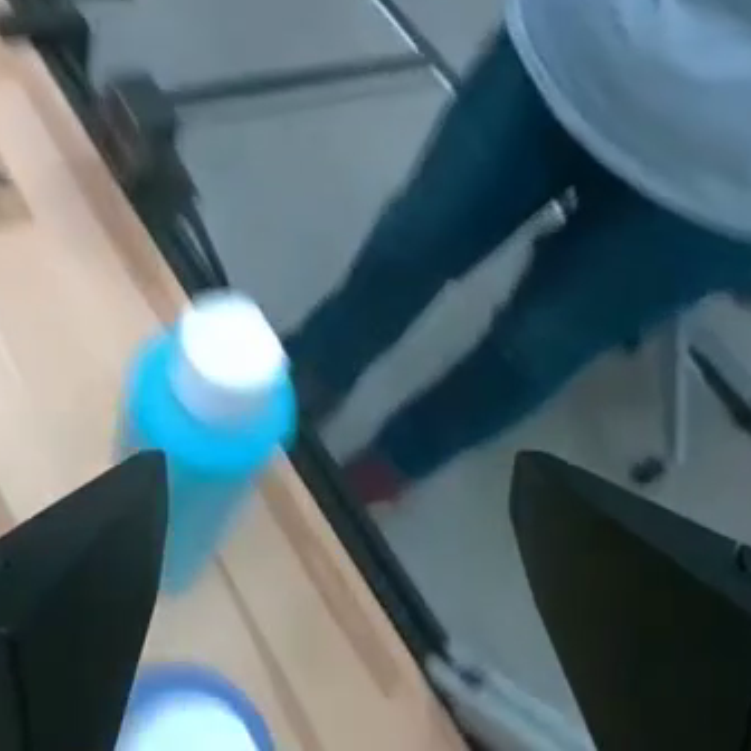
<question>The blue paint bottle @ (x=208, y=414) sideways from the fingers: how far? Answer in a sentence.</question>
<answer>The left-right offset of the blue paint bottle @ (x=208, y=414) with respect to the end effector is 0.031 meters left.</answer>
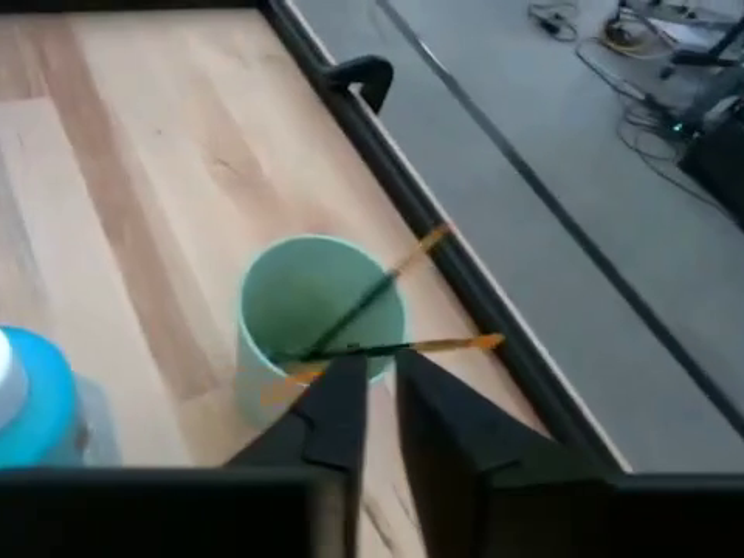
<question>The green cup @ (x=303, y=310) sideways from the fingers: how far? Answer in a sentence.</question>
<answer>The left-right offset of the green cup @ (x=303, y=310) with respect to the end effector is 0.028 meters left.</answer>
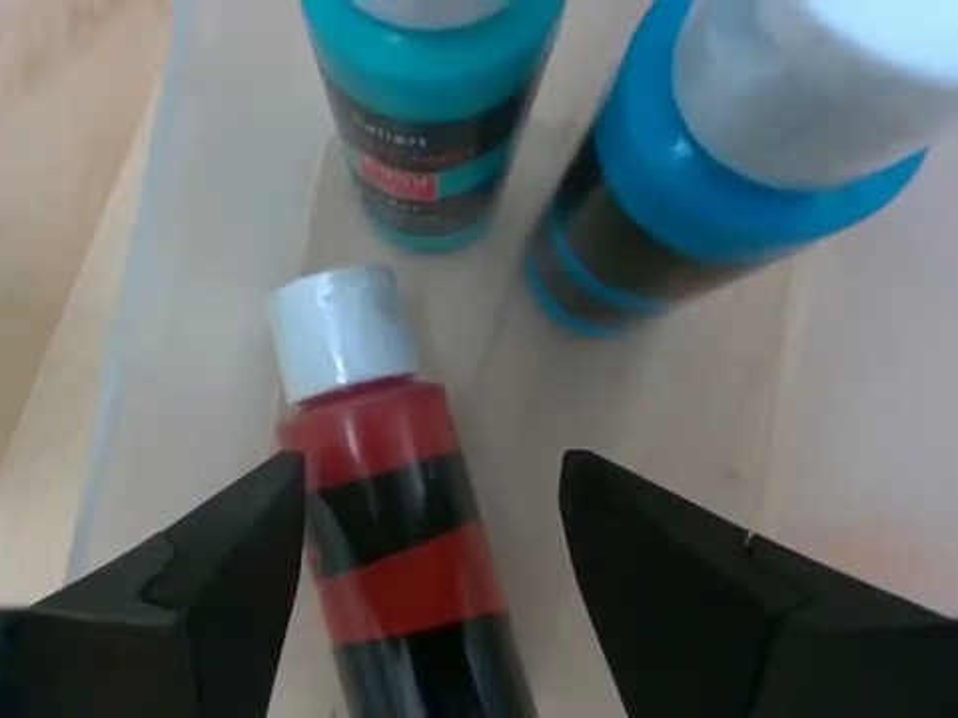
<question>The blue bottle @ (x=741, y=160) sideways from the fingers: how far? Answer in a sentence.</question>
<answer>The left-right offset of the blue bottle @ (x=741, y=160) with respect to the end effector is 0.025 meters right.</answer>
